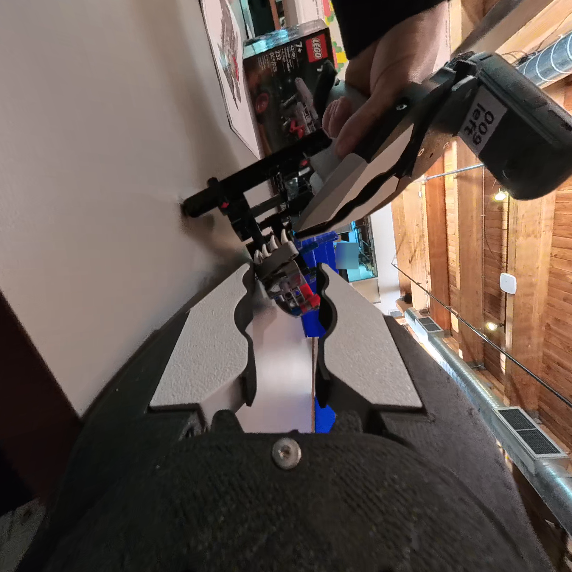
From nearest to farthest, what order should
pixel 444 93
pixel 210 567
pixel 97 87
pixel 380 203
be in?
1. pixel 210 567
2. pixel 97 87
3. pixel 444 93
4. pixel 380 203

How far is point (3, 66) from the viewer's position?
60mm

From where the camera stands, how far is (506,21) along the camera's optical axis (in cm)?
222.0

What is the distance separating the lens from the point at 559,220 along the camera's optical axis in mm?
2780

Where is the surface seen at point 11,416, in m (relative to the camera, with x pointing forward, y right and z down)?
(0.055, -0.063, 0.030)

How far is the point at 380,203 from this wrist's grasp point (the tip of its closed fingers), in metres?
0.12

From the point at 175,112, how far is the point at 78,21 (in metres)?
0.06

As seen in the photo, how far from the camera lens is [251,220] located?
0.484 ft

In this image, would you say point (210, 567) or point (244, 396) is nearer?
point (210, 567)

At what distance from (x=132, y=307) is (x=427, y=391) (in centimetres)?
9.7

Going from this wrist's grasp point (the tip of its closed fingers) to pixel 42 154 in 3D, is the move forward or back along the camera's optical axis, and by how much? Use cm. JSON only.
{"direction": "back", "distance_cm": 8.8}

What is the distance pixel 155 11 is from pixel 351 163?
14.5cm

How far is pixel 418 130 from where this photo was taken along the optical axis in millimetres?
168

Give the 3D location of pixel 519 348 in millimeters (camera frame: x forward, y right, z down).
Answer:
(3401, 3304, 889)

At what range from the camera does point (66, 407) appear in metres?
0.06

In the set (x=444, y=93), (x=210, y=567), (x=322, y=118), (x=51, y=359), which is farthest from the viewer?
(x=322, y=118)

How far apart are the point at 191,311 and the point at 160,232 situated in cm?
4.1

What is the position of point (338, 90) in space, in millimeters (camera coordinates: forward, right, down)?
(211, 46, -172)

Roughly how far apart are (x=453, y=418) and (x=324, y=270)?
0.254 feet

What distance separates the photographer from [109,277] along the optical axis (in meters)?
0.08

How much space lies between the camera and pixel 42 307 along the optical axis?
58mm

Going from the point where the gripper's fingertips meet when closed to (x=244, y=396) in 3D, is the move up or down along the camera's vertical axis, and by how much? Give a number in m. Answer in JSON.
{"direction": "down", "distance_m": 0.049}

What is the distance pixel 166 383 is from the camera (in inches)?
2.65

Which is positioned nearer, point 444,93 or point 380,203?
point 444,93

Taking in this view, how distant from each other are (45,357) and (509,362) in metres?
5.01

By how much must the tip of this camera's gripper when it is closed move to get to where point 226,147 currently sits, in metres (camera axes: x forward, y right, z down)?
(0.074, -0.056, -0.117)
